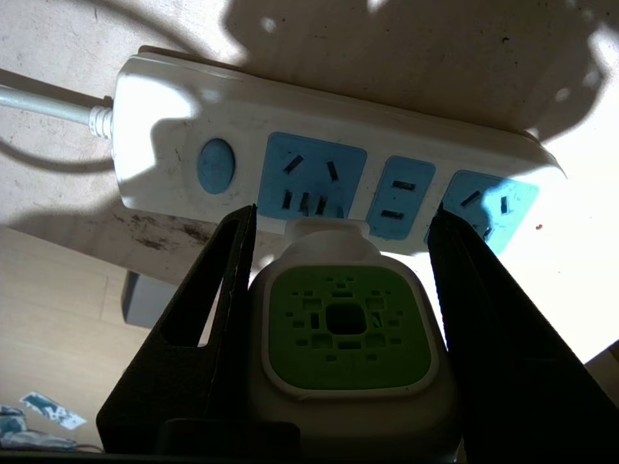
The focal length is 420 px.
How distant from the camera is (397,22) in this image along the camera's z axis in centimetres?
14.7

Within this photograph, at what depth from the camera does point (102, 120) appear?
154mm

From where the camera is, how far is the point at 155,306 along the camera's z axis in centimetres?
97.7

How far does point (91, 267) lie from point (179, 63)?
4.150 feet

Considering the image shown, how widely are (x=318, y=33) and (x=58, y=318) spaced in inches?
58.41

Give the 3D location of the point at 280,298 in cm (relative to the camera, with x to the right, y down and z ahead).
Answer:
(-0.7, 1.5, 9.3)

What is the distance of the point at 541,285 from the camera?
0.218m

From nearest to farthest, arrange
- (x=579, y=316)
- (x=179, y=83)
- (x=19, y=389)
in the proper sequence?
1. (x=179, y=83)
2. (x=579, y=316)
3. (x=19, y=389)

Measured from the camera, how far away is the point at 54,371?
1468mm

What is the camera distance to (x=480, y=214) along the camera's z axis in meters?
0.160

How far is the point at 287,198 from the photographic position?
15.7 centimetres

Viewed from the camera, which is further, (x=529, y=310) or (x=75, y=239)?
(x=75, y=239)

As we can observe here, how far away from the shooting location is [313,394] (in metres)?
0.078

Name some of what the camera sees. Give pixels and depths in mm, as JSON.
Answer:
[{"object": "power strip", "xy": [314, 154], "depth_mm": 147}]

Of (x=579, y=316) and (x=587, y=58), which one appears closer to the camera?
(x=587, y=58)

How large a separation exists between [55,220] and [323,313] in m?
0.167

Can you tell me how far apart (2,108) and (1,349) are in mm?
1612

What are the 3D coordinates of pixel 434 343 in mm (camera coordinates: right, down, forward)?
(26, 23, 86)
